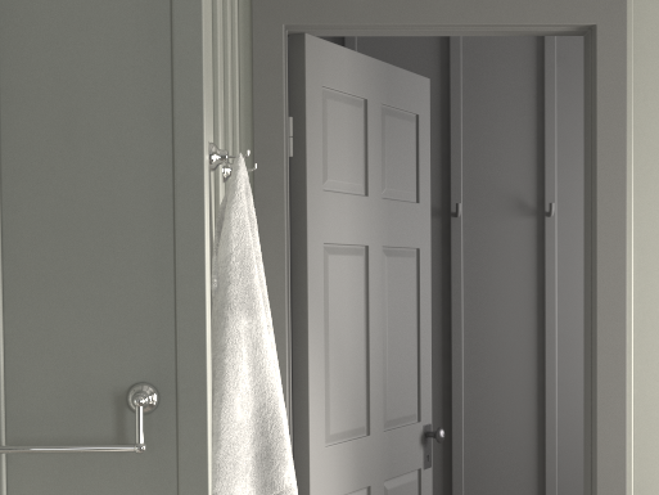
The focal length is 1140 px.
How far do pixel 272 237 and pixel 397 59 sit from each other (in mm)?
1579

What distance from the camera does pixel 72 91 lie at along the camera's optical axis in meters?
2.05

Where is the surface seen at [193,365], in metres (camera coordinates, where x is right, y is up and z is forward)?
(-0.24, -0.21, 2.03)

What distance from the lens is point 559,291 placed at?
438 cm

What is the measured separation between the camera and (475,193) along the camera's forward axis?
4393 millimetres

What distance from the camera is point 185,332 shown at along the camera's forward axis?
204cm

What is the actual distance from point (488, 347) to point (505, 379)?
14 centimetres

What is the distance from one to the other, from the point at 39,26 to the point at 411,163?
1824 millimetres

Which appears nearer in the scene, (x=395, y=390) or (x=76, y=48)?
(x=76, y=48)

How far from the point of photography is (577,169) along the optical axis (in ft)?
14.4

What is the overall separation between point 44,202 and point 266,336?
1.56 ft

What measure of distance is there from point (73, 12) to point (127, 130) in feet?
0.75

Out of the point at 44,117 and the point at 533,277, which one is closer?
the point at 44,117

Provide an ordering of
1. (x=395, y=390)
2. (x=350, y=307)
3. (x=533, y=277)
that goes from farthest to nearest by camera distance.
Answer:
(x=533, y=277), (x=395, y=390), (x=350, y=307)

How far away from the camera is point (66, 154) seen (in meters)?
2.05

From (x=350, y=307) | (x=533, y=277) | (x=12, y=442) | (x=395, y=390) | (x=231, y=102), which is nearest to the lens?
(x=12, y=442)

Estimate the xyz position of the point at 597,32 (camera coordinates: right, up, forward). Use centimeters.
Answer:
(72, 57, 307)

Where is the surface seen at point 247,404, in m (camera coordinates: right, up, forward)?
(-0.16, -0.30, 2.13)

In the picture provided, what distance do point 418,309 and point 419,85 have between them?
73cm

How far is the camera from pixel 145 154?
2050 mm

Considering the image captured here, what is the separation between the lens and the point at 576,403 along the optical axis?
14.3ft

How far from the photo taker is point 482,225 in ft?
14.4

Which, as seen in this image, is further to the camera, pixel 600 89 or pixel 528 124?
pixel 528 124
